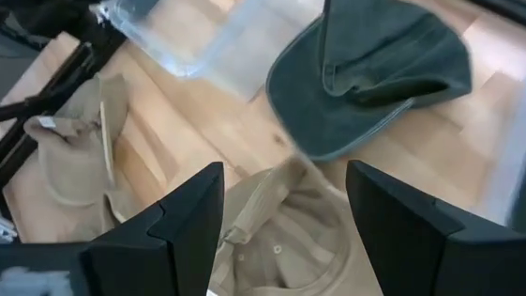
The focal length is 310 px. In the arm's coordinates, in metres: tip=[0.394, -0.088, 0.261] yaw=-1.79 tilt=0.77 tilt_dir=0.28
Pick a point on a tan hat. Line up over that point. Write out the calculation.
Tan hat: at (290, 252)
Spot straight below the gripper: (373, 207)
Error right in the image ~ -0.096 m
Error up in the image ~ -0.050 m
Image right, in the arm's axes = (cos(yaw), sin(yaw)) = (cos(-1.79), sin(-1.79)) = (-0.217, -0.976)
Image up, in the arm's axes = (-sin(yaw), cos(yaw)) = (0.976, -0.217)
Move = error right * image right + error up * image up = -0.096 * (-0.217, -0.976) + (-0.050) * (0.976, -0.217) = (-0.028, 0.105) m
New position = tip + move = (0.394, -0.088) + (-0.028, 0.105) = (0.366, 0.017) m
Distance to move = sqrt((-0.028)**2 + 0.105**2) = 0.109 m
Lined up to begin with (within 0.02 m)? 0.109 >= 0.02, so no
